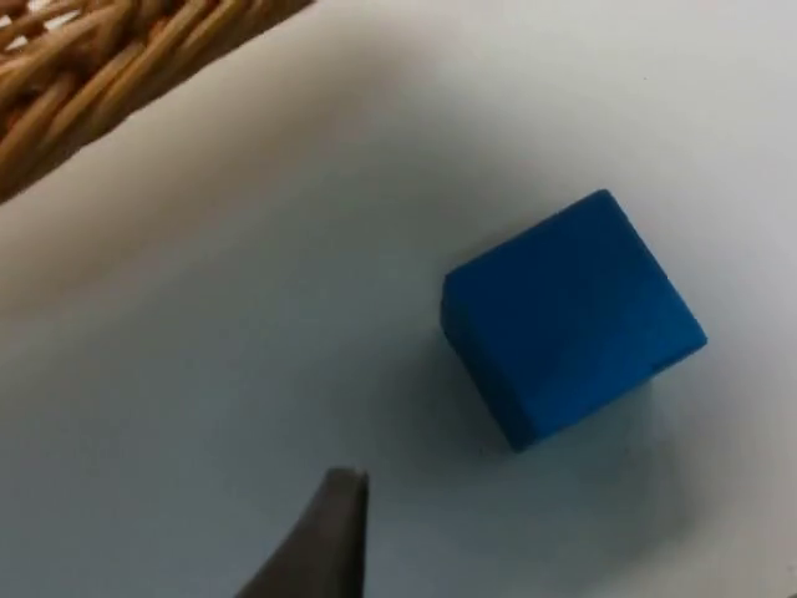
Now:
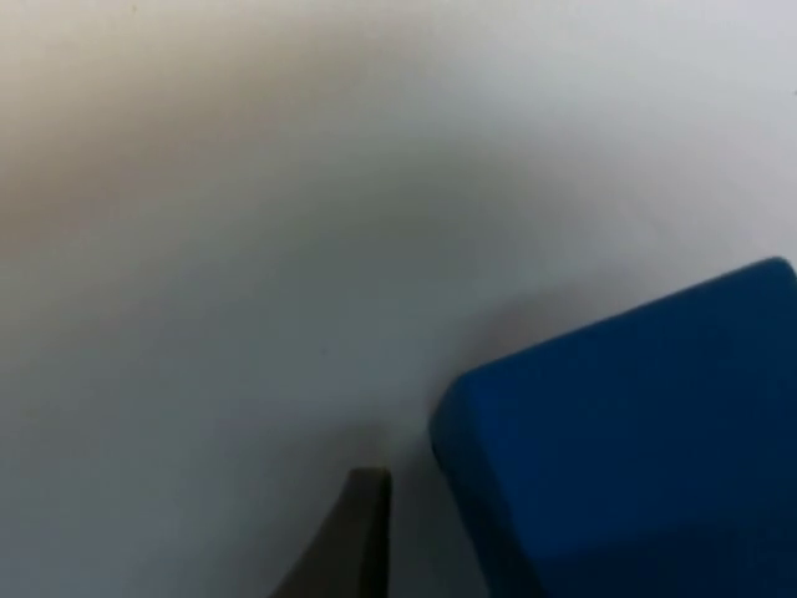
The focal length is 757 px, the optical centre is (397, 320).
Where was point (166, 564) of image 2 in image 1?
[300, 424]
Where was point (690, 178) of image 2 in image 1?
[584, 151]
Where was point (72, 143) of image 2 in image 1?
[198, 190]
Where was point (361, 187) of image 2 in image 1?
[378, 189]
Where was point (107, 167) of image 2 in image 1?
[222, 201]
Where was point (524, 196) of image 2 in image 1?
[480, 178]
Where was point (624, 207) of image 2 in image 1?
[544, 176]
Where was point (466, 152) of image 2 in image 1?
[440, 157]
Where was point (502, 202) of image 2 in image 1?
[467, 185]
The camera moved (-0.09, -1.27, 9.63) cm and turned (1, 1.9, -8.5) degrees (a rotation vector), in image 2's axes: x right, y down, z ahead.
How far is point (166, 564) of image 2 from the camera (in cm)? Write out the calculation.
Same point in image 1: (300, 424)
Lens distortion: small
With the camera's turn undone = (300, 424) rotated by (-1, -1.9, 8.5) degrees = (259, 421)
Parallax in y = 421 − 564 = -143 px
Pixels from centre = 421 − 320 = 101 px
Depth = (focal length × move down − pixels from centre × move ahead) ÷ parallax = (757 × (-1.27) − 101 × 9.63) ÷ (-143) = (-961.39 − 972.63) ÷ (-143) = -1934.02 ÷ (-143) = 13.5 cm
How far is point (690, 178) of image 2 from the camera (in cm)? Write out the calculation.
Same point in image 1: (584, 151)
Lens distortion: small
With the camera's turn undone = (584, 151) rotated by (-1, -1.9, 8.5) degrees = (579, 193)
Parallax in x = 579 − 690 = -111 px
Pixels from centre = 579 − 397 = 182 px
Depth = (focal length × move right − pixels from centre × move ahead) ÷ parallax = (757 × (-0.09) − 182 × 9.63) ÷ (-111) = (-68.13 − 1752.66) ÷ (-111) = -1820.79 ÷ (-111) = 16.4 cm
